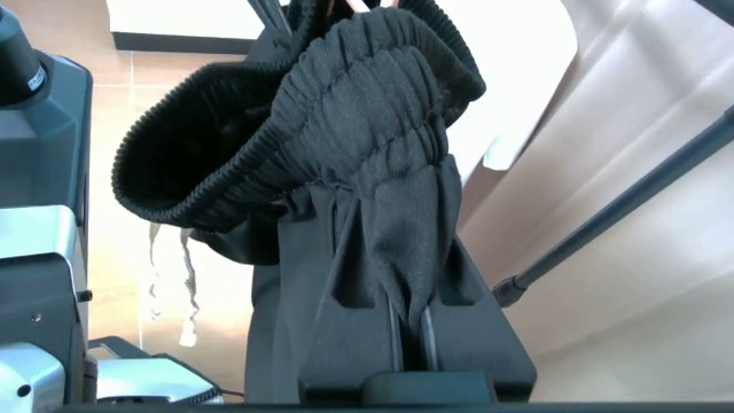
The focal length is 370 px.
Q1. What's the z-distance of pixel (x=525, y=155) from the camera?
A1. 74.2 centimeters

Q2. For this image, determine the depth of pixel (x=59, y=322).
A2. 31.2 centimeters

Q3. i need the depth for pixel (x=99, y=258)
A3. 115.9 centimeters

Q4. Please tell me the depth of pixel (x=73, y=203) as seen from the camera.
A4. 34.8 centimeters

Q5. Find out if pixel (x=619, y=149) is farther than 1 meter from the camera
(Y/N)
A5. N

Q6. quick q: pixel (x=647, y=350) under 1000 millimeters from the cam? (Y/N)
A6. Y

